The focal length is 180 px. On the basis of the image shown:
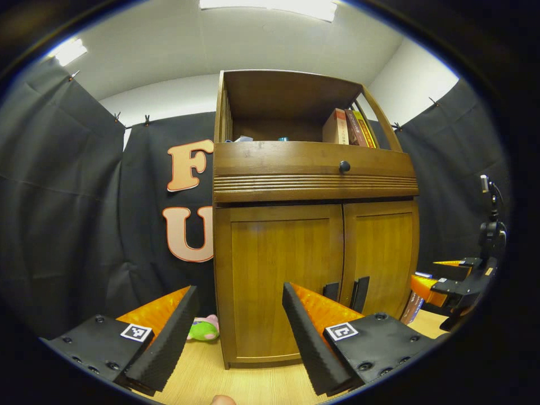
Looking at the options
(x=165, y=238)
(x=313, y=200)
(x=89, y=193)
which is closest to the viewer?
(x=313, y=200)

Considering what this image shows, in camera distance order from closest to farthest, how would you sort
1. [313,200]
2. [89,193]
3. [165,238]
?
[313,200] < [89,193] < [165,238]

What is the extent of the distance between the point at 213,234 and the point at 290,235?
6.28 inches

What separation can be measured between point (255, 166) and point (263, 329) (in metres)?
0.42

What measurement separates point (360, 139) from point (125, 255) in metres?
1.23

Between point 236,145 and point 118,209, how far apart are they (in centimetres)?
80.4

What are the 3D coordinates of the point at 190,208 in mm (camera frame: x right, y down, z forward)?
(-395, 37, 840)

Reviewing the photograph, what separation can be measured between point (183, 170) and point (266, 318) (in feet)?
2.85

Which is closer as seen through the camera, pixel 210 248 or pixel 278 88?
pixel 278 88

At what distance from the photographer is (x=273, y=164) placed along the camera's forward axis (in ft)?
1.21

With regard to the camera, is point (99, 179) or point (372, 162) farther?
point (99, 179)

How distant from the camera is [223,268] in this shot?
1.106 ft

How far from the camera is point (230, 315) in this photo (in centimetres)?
32.0

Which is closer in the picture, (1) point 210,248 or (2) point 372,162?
(2) point 372,162

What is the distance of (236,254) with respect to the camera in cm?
34.5

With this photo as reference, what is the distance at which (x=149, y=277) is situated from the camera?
0.75 metres

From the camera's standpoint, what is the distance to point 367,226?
387 mm

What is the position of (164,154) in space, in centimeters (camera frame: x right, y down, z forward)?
(-59.8, -32.6, 87.8)

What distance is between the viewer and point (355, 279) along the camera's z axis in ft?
1.19

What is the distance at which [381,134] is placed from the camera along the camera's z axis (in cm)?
99.9

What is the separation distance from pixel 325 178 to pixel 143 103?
1662 millimetres

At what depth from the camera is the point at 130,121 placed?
0.88m

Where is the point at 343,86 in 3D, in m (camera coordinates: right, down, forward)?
(0.346, -0.558, 0.575)
